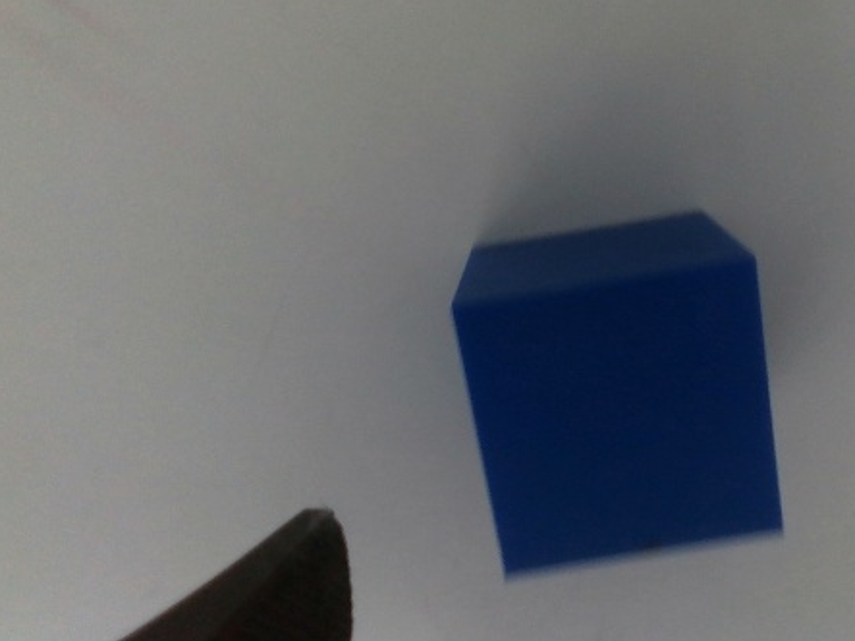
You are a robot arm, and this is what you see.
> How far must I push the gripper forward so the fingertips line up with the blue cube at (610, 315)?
2.6 centimeters
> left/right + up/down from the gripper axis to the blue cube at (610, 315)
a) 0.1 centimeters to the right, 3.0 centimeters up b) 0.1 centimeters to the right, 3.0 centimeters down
a
